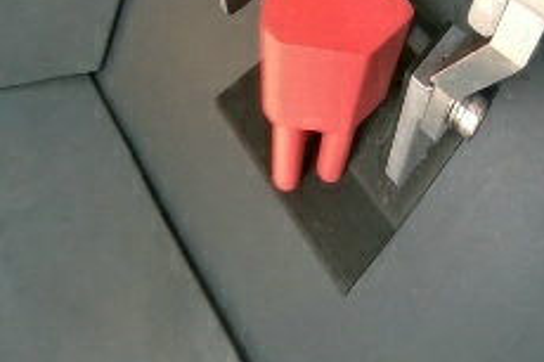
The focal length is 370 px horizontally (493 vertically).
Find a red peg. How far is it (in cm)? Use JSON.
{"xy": [334, 29], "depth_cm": 12.9}
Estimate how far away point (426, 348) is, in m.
0.21
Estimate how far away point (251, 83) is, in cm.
24.0
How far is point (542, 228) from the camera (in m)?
0.18
